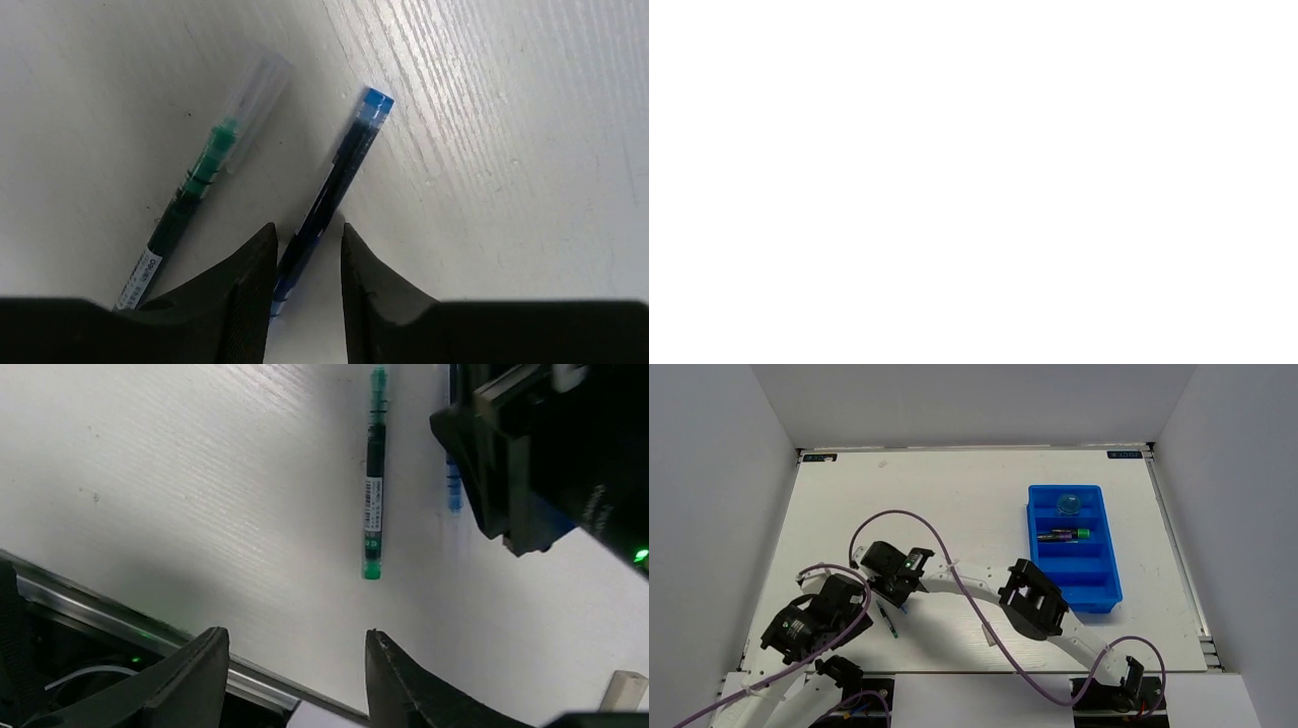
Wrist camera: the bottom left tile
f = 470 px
The beige eraser near 629,684 sits 301 millimeters from the gripper's fingertips.
The green pen near 377,476 is located 134 millimeters from the end effector's fingertips.
